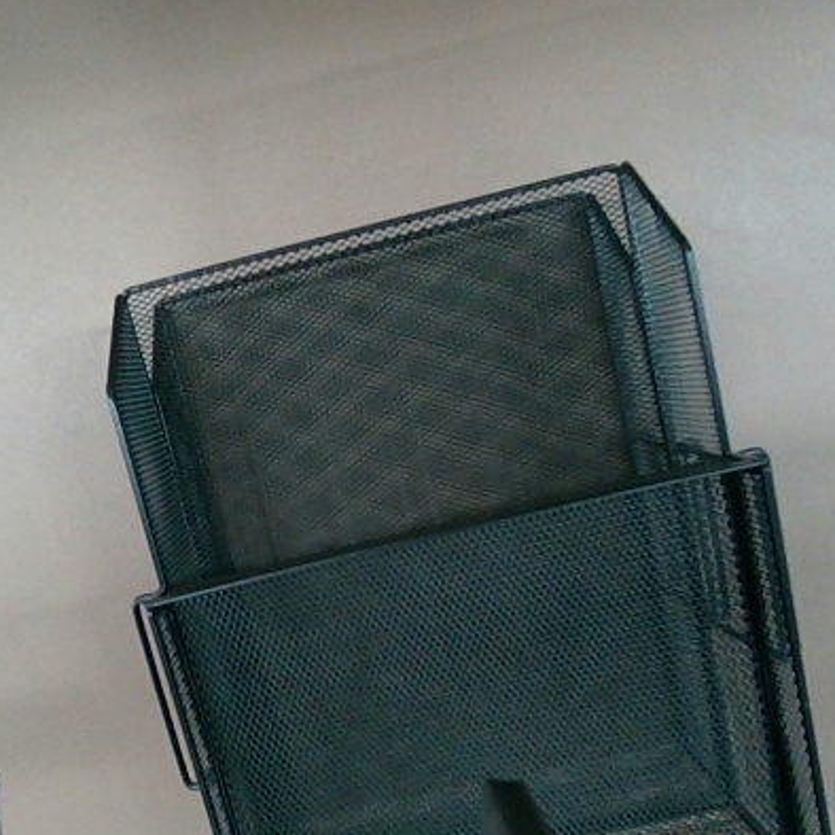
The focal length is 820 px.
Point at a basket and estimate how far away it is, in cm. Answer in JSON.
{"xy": [463, 535], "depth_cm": 32.2}
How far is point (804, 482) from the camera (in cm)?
45.3
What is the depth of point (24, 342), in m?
0.468
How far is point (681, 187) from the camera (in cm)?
43.5
